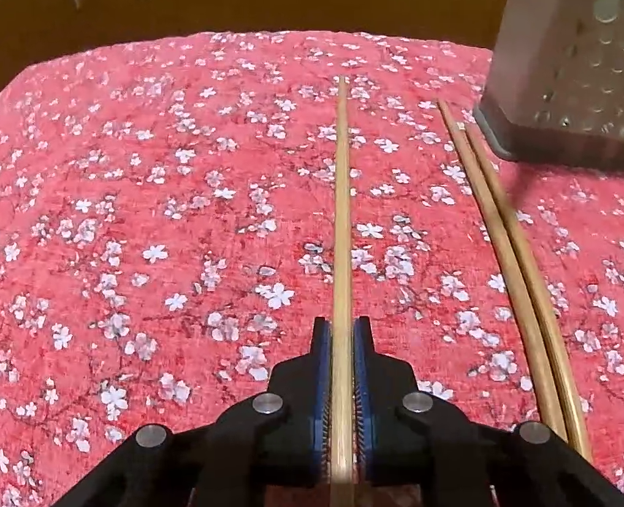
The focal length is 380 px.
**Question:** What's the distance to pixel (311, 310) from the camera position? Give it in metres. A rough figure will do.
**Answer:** 0.14

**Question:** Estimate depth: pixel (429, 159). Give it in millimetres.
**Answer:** 188

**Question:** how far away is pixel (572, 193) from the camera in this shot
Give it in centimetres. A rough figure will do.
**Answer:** 17

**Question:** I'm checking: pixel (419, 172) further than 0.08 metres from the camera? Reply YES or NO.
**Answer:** YES

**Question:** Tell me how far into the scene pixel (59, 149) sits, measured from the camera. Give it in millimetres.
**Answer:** 200

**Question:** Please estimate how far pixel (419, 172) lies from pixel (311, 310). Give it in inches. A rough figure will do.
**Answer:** 4

